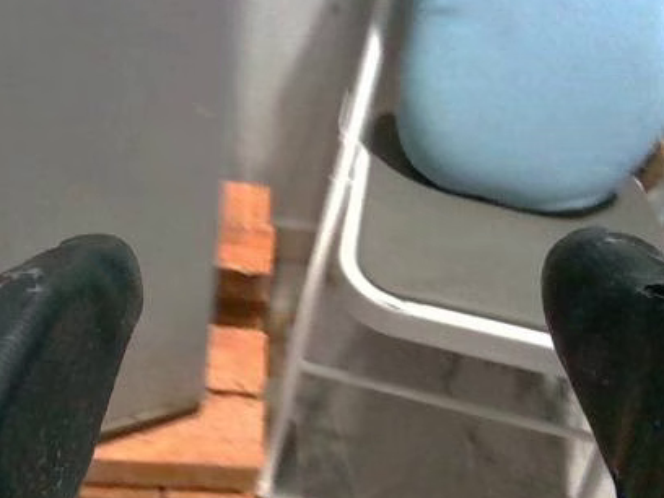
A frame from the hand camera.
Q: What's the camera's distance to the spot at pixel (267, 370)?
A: 0.929 m.
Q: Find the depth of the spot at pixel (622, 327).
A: 0.083 m.
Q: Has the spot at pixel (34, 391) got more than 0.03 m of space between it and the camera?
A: Yes.
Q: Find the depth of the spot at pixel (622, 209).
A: 0.826 m.
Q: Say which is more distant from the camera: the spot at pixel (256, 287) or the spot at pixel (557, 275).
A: The spot at pixel (256, 287).
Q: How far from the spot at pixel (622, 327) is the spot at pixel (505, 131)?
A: 0.683 m.
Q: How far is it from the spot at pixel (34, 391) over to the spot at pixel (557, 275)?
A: 0.074 m.
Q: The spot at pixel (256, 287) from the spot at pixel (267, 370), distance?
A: 0.117 m.
